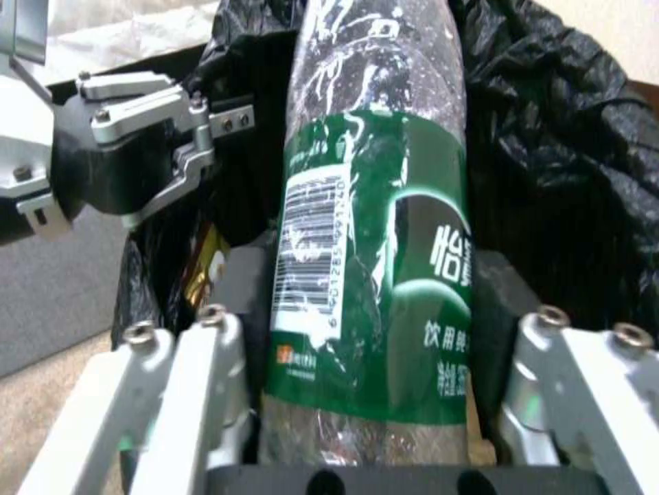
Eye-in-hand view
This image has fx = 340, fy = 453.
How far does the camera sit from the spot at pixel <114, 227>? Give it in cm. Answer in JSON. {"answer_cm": 54.5}
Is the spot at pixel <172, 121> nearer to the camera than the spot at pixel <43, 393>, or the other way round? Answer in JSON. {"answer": "spot at pixel <172, 121>"}
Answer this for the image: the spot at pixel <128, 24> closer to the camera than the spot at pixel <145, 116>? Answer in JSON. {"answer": false}
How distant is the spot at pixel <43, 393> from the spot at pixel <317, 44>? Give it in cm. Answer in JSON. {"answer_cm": 64.8}
